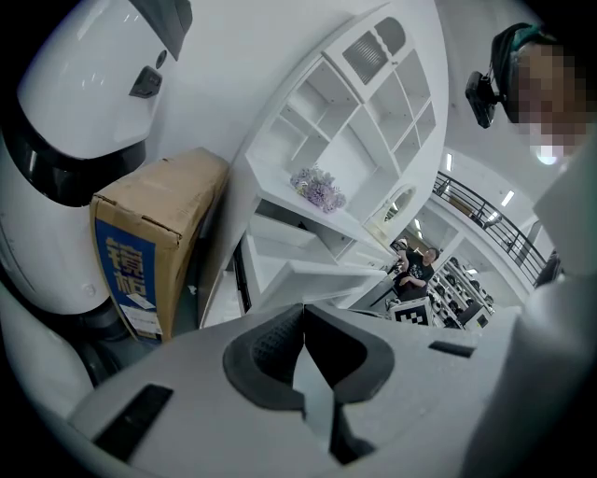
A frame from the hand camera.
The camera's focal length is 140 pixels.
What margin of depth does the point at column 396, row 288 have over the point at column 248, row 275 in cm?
About 140.1 centimeters

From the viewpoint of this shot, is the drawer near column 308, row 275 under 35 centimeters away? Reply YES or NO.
YES

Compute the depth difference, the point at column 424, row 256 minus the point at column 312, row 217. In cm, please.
About 132.7 centimeters

